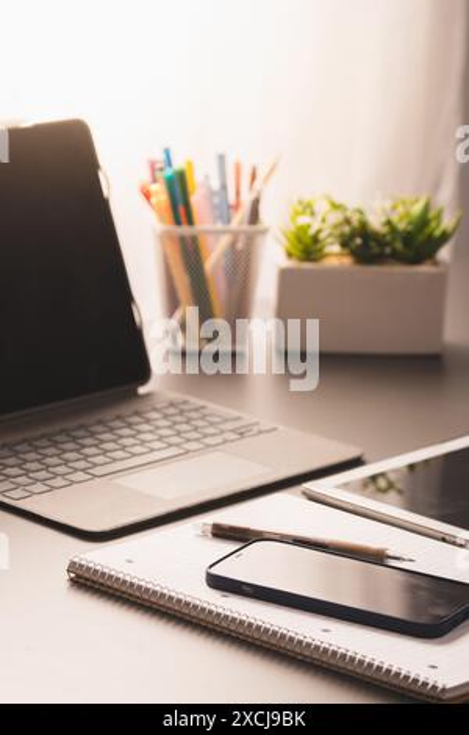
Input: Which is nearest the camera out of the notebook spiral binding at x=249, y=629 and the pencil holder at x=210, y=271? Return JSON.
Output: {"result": "notebook spiral binding"}
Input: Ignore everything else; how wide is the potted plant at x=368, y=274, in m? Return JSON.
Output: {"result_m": 0.14}
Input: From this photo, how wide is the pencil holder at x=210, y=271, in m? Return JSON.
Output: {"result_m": 0.09}
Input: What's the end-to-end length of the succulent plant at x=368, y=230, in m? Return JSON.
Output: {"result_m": 0.15}
